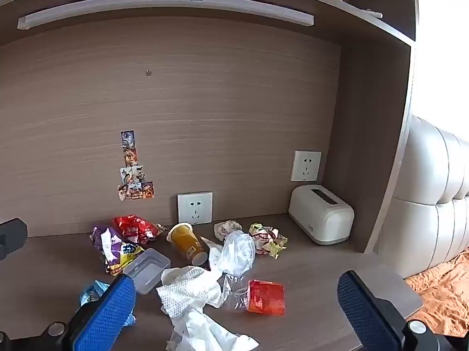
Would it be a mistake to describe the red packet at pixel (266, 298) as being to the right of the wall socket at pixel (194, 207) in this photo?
no
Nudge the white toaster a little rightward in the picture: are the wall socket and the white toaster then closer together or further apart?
further apart
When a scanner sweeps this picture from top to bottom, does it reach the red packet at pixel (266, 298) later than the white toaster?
yes
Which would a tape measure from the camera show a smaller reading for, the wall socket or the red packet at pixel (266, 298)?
the red packet
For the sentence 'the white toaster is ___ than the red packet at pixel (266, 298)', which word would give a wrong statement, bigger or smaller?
smaller
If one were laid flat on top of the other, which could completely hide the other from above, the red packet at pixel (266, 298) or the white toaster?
the white toaster
